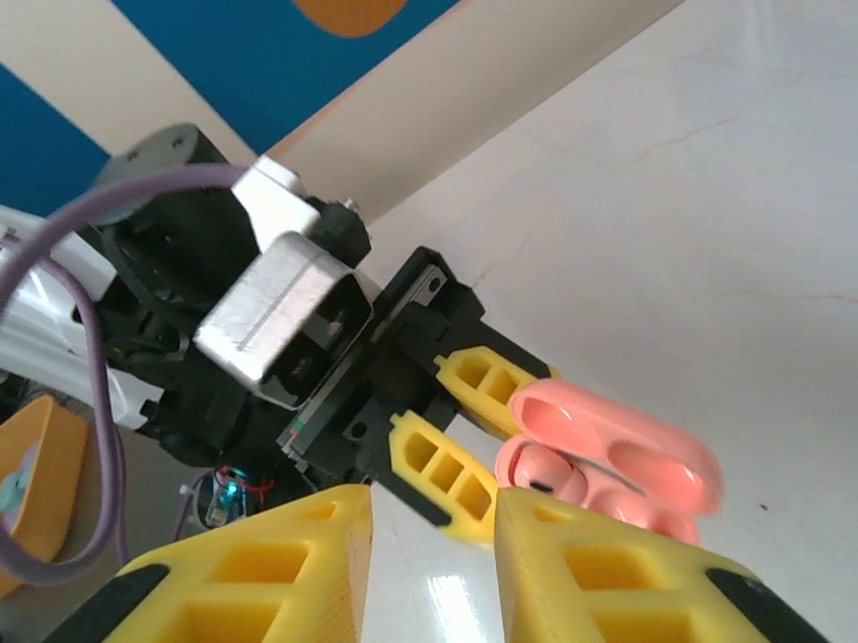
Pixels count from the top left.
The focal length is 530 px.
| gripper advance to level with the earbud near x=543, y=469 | 5.1 cm |
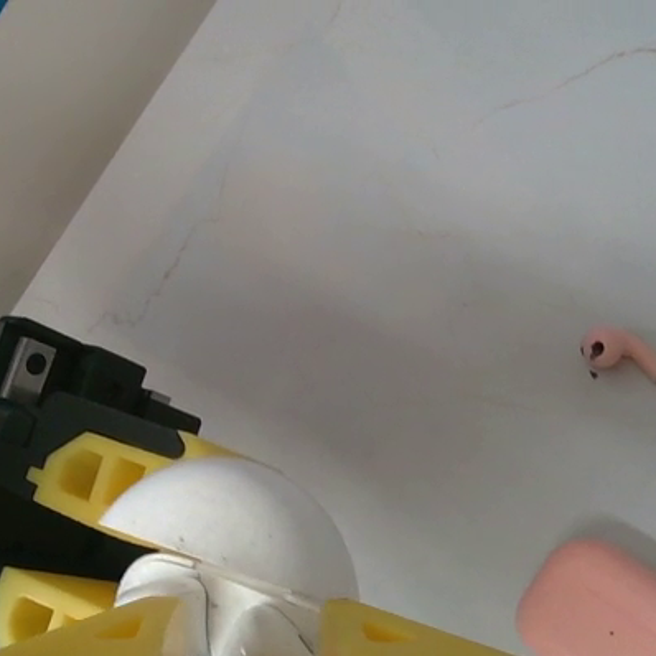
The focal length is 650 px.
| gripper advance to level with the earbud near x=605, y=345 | 14.2 cm |
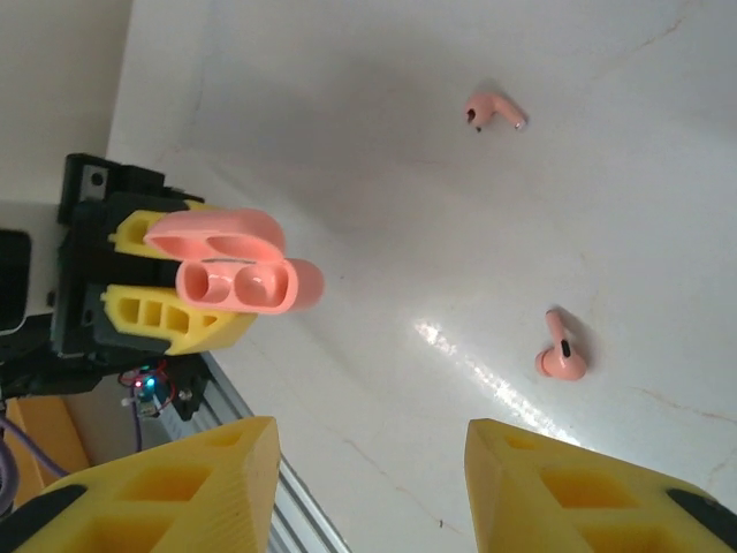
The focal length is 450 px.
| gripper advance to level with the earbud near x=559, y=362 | 9.5 cm |
